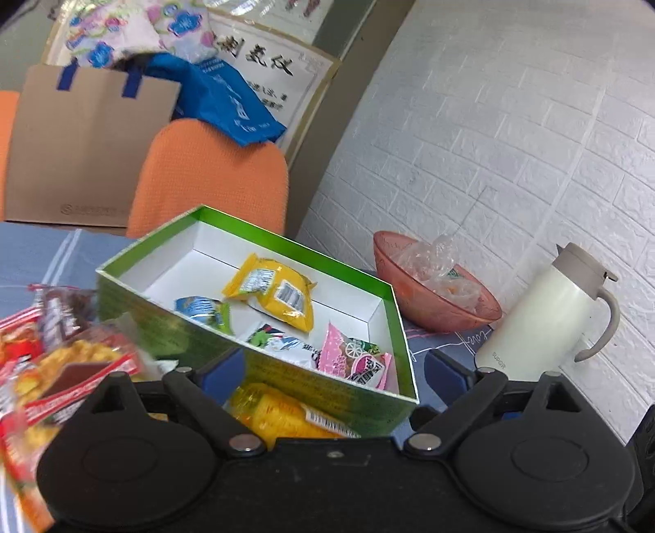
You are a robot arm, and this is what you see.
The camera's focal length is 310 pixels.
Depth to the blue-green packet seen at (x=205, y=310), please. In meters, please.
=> Roughly 0.261 m from the viewpoint.
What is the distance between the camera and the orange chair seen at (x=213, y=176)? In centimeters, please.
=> The orange chair seen at (x=213, y=176) sits about 58.0 cm away.
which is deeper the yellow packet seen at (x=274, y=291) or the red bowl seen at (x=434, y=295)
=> Probably the red bowl.
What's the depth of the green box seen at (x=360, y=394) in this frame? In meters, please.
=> Somewhere near 0.210 m.
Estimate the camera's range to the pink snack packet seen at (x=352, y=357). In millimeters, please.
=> 252 mm or so.
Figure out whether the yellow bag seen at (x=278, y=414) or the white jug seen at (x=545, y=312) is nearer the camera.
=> The yellow bag, by the look of it.
